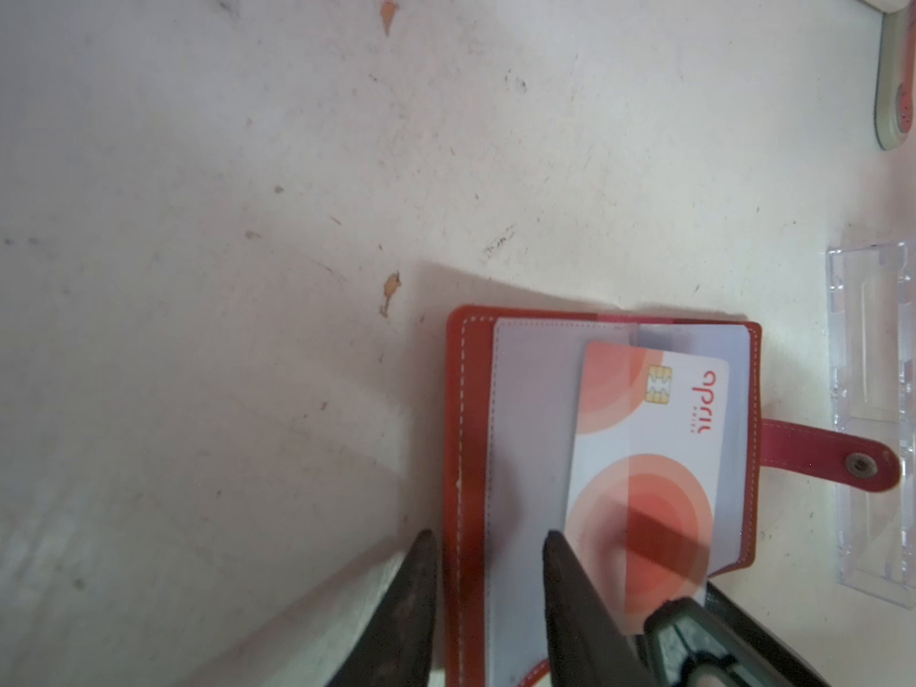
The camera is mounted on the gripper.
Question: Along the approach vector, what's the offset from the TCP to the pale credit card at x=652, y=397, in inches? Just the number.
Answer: 1.5

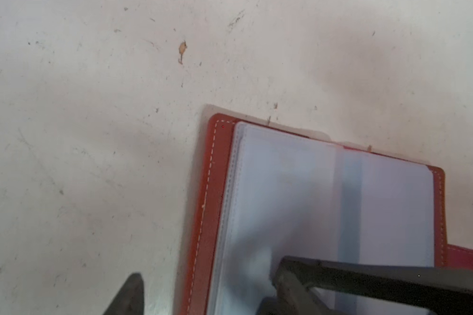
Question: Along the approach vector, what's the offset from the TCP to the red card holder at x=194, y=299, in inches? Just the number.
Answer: 1.2

